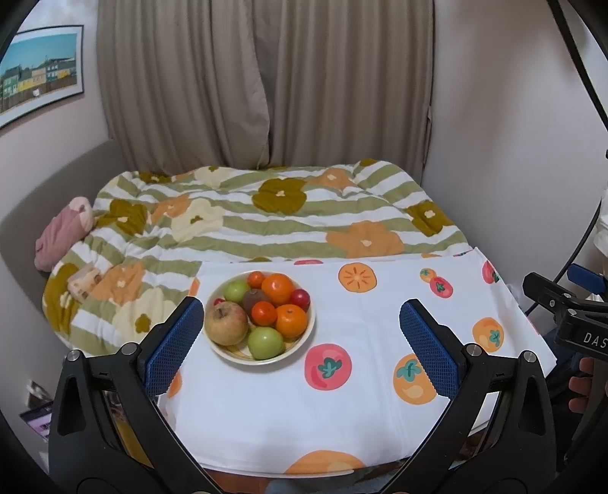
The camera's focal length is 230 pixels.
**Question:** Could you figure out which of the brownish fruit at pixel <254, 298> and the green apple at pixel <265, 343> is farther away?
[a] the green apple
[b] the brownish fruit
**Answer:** [b] the brownish fruit

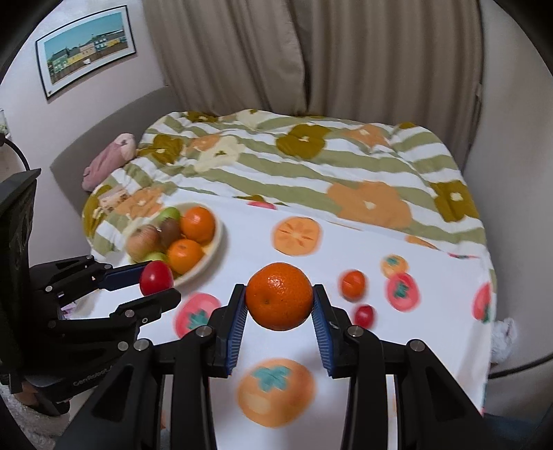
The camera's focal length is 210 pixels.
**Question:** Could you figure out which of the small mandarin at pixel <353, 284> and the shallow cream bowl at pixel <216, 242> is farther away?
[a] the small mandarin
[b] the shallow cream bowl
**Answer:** [b] the shallow cream bowl

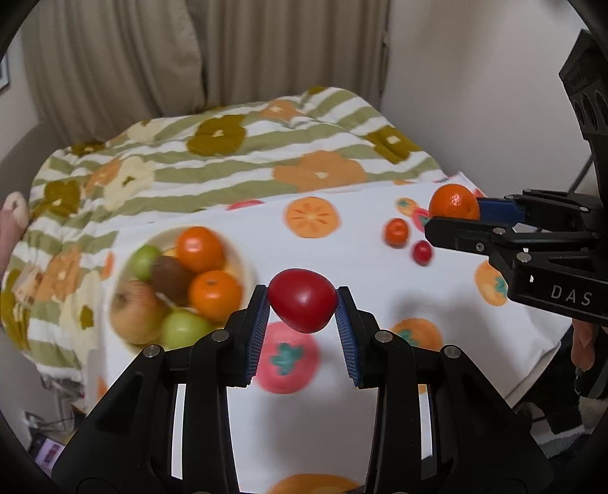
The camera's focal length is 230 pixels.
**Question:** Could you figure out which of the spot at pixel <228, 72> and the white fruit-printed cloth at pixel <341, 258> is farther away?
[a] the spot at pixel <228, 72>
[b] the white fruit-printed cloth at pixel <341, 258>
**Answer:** [a] the spot at pixel <228, 72>

